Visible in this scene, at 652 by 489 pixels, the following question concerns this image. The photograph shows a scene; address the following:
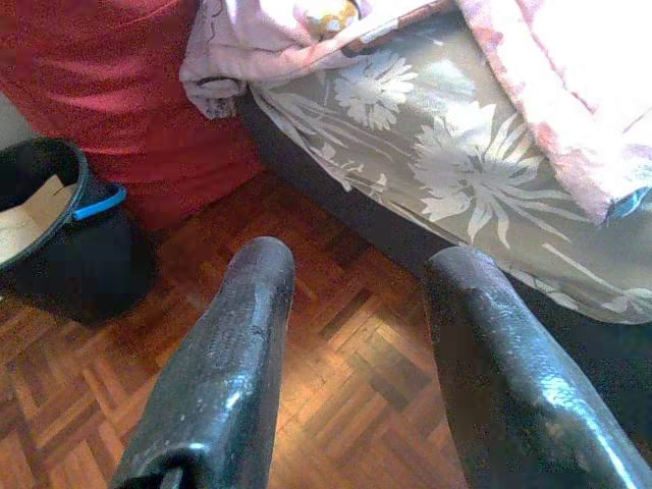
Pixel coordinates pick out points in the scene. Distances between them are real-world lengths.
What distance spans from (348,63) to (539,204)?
0.254 metres

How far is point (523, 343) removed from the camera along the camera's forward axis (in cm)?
6.2

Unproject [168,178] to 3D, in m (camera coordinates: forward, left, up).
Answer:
(0.850, 0.331, 0.143)

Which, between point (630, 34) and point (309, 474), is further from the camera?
point (309, 474)

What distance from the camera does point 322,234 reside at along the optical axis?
838 mm

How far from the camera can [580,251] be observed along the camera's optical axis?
1.214 ft

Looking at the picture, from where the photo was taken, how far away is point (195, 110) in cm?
79.9

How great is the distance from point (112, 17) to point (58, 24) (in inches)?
2.83

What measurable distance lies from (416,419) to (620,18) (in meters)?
0.561

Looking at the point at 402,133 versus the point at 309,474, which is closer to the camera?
the point at 402,133

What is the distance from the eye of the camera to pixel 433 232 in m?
0.520

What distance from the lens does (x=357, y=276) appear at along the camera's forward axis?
777mm

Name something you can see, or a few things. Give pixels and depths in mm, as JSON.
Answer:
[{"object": "wooden floor", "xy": [336, 408], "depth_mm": 672}, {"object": "black bin", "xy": [60, 246], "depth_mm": 632}]

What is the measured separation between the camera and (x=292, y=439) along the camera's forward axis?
66.5 centimetres

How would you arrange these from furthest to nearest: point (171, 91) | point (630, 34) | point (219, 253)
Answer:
point (219, 253) → point (171, 91) → point (630, 34)

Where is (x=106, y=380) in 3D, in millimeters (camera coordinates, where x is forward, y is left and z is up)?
(790, 429, -258)

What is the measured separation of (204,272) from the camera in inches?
33.90

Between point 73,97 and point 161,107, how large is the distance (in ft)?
0.466
